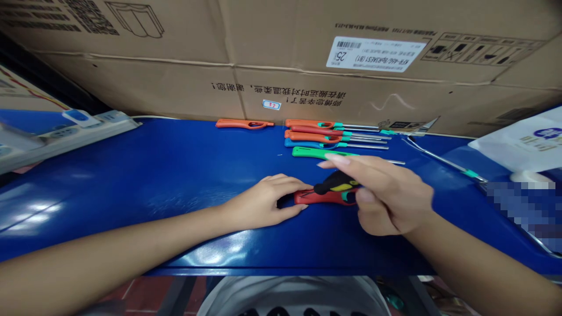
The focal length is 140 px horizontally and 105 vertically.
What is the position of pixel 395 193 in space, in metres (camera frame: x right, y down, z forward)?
(0.075, 0.032, 0.097)

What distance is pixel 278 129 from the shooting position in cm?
39.1

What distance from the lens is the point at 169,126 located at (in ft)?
1.242

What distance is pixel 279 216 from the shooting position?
0.203 m

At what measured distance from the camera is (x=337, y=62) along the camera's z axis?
247 millimetres

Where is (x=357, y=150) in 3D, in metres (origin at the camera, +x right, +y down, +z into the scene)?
(0.185, -0.027, 0.363)

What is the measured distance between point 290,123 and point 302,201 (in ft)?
0.816

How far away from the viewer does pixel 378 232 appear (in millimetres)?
126

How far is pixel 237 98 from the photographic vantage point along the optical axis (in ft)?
1.080

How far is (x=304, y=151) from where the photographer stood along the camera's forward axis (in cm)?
32.4

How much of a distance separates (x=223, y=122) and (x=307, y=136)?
223mm

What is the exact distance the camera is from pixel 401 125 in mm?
408

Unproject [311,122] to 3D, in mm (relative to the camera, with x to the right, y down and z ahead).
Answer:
(69, -122, 368)

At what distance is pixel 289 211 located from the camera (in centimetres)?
21.6

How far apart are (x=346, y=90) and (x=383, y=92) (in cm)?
8.0

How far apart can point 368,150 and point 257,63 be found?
35.6cm
